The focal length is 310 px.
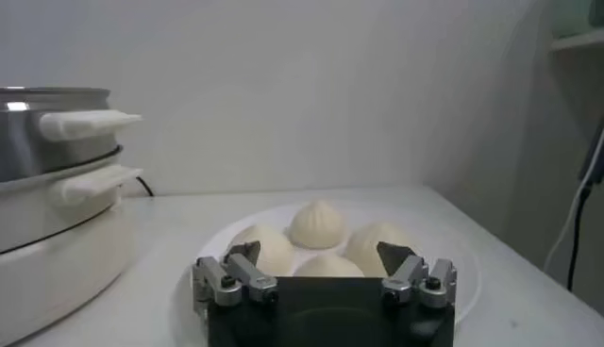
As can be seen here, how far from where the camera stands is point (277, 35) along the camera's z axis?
0.555 m

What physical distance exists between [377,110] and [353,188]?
169 millimetres

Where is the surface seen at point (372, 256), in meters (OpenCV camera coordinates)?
(0.069, 0.082, 0.322)

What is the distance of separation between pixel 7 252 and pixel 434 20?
2.172 ft

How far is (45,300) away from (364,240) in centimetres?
30.8

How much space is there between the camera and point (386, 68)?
585 mm

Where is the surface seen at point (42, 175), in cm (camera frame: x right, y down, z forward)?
(-22.2, -0.1, 26.2)

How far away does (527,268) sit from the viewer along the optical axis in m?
0.368

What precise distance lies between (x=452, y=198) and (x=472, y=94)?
8.59 inches

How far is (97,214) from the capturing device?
32.5cm

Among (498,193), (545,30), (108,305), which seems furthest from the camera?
(498,193)

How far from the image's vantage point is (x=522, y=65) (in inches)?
23.24

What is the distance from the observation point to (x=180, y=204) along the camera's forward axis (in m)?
0.621

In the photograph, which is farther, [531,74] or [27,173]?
[531,74]

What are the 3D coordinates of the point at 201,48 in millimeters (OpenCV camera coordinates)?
(-186, -230, 558)

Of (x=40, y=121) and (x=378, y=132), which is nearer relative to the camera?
(x=40, y=121)

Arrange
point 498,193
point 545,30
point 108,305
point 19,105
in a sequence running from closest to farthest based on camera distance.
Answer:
point 19,105
point 108,305
point 545,30
point 498,193

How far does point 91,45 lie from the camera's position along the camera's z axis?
1.825 feet

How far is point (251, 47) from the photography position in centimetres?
56.1

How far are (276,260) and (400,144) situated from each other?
413mm

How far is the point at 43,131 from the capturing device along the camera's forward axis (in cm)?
26.0

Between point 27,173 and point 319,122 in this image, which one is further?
point 319,122

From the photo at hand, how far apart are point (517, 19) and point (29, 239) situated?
0.767 meters
